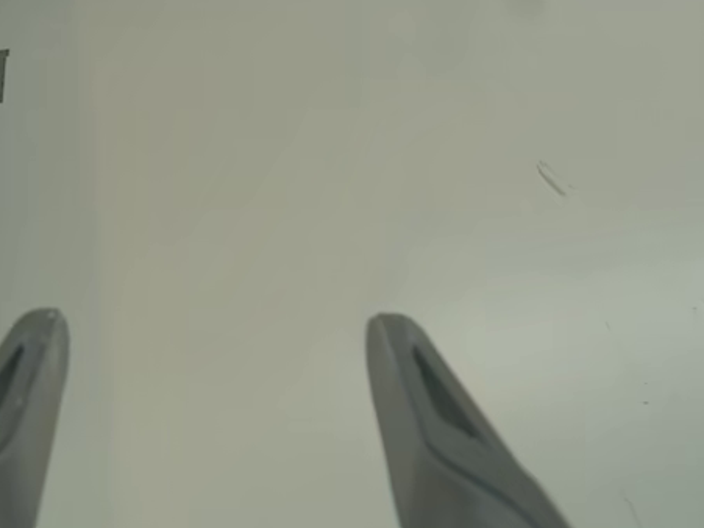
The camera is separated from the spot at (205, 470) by 18.8 inches.
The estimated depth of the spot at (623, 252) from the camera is 24.8 inches.
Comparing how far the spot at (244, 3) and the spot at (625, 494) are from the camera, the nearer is the spot at (625, 494).
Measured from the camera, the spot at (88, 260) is 22.6 inches away.
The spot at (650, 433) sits 20.9 inches from the camera.
